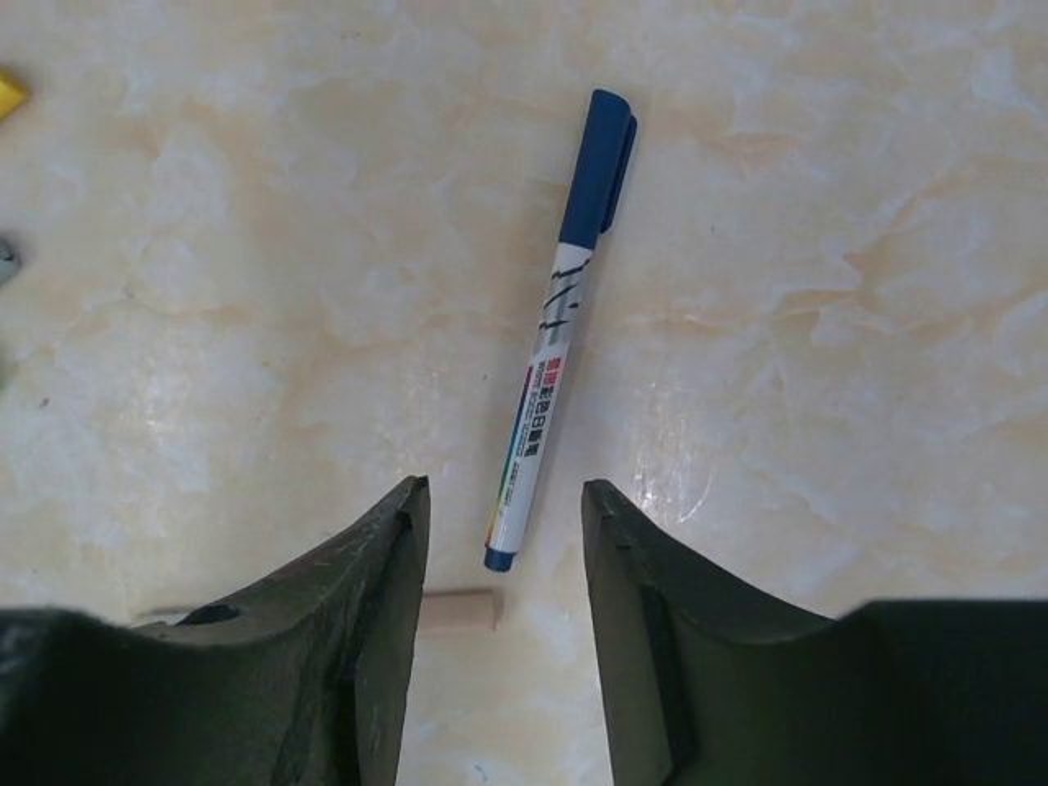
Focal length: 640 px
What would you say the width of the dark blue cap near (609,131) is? around 1.4 centimetres
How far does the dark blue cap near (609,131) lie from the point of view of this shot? around 17.5 centimetres
